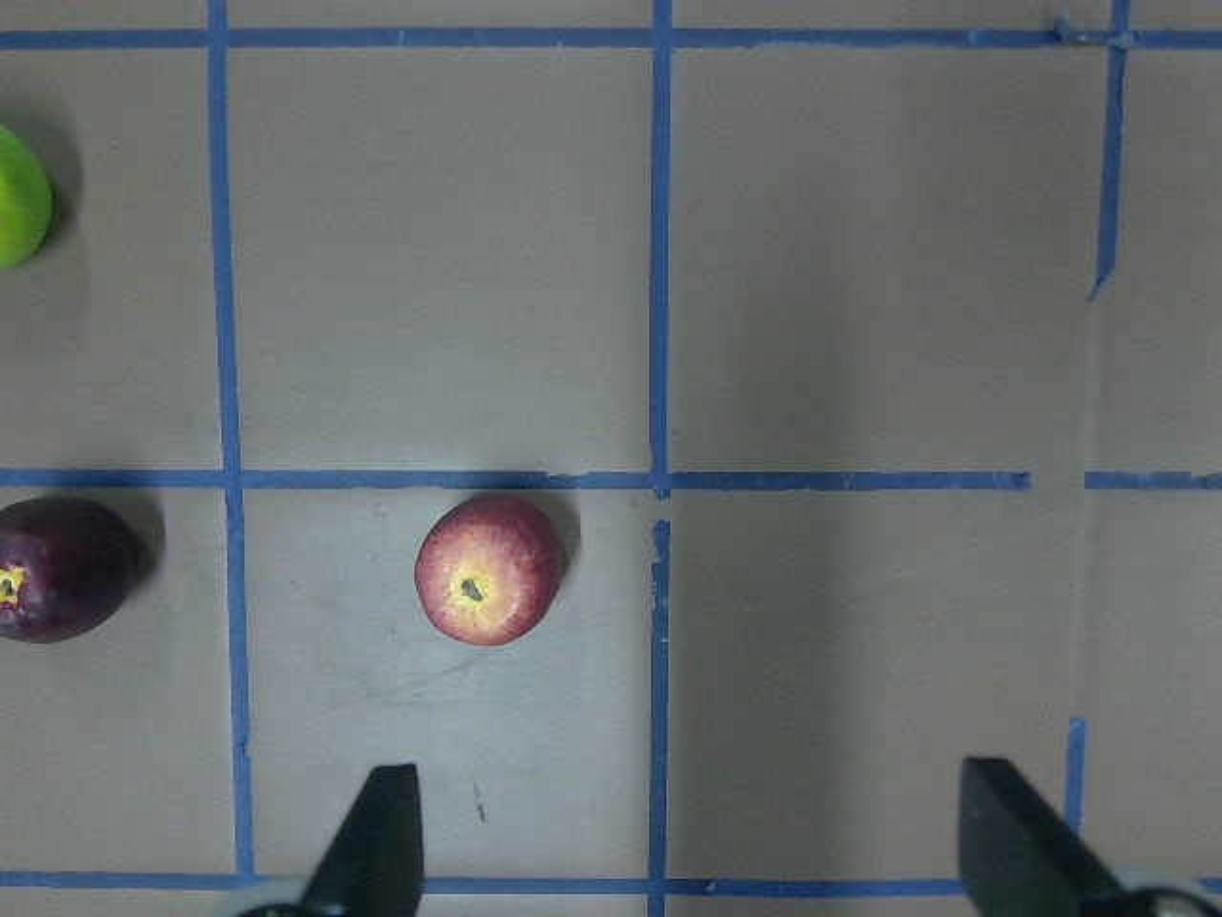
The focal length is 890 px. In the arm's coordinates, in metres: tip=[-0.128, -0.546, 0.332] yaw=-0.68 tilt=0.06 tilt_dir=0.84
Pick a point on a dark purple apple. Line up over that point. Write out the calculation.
Dark purple apple: pixel (69, 554)
Going straight down, the gripper lands at: (641, 534)
Error right in the image ≈ -0.289 m
Error up in the image ≈ 0.003 m
Image right, in the arm's axes = (cos(yaw), sin(yaw)) = (cos(-0.68), sin(-0.68)) = (0.778, -0.629)
Image up, in the arm's axes = (-sin(yaw), cos(yaw)) = (0.629, 0.778)
Move = error right × image right + error up × image up = -0.289 × (0.778, -0.629) + 0.003 × (0.629, 0.778) = (-0.223, 0.184) m
New position = tip + move = (-0.128, -0.546) + (-0.223, 0.184) = (-0.351, -0.362) m
Length of the move = √((-0.223)² + 0.184²) = 0.289 m
Lined up to begin with (within 0.02 m)? 0.289 ≥ 0.02, so no
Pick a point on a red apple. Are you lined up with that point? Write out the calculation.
Red apple: pixel (489, 564)
Going straight down, the gripper lands at: (641, 534)
Error right in the image ≈ -0.077 m
Error up in the image ≈ -0.005 m
Image right, in the arm's axes = (cos(yaw), sin(yaw)) = (cos(-0.68), sin(-0.68)) = (0.778, -0.629)
Image up, in the arm's axes = (-sin(yaw), cos(yaw)) = (0.629, 0.778)
Move = error right × image right + error up × image up = -0.077 × (0.778, -0.629) + (-0.005) × (0.629, 0.778) = (-0.063, 0.045) m
New position = tip + move = (-0.128, -0.546) + (-0.063, 0.045) = (-0.191, -0.501) m
Length of the move = √((-0.063)² + 0.045²) = 0.077 m
Lined up (within 0.02 m)? 0.077 ≥ 0.02, so no
